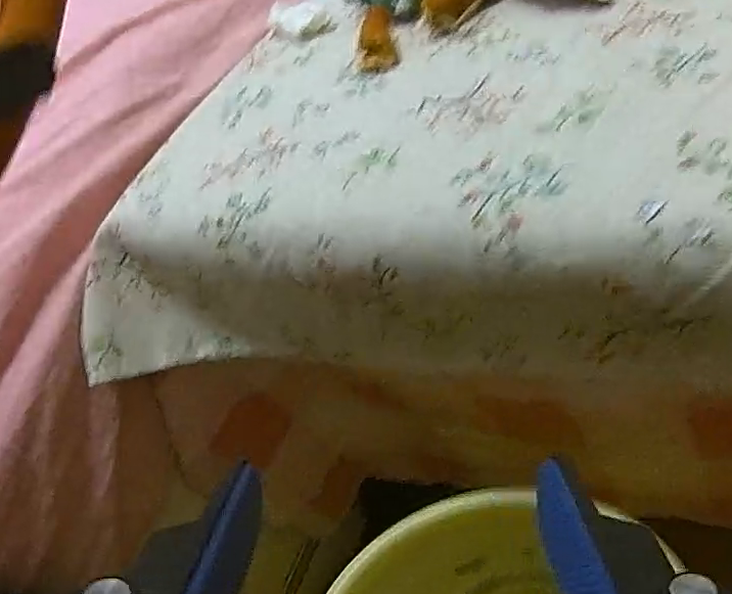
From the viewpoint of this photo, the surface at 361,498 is 0.530m away.
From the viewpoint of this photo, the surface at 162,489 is 0.382m away.
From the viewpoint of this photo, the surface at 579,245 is 0.197m away.
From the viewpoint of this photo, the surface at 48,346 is 0.319m away.
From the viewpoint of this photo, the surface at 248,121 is 0.353m away.
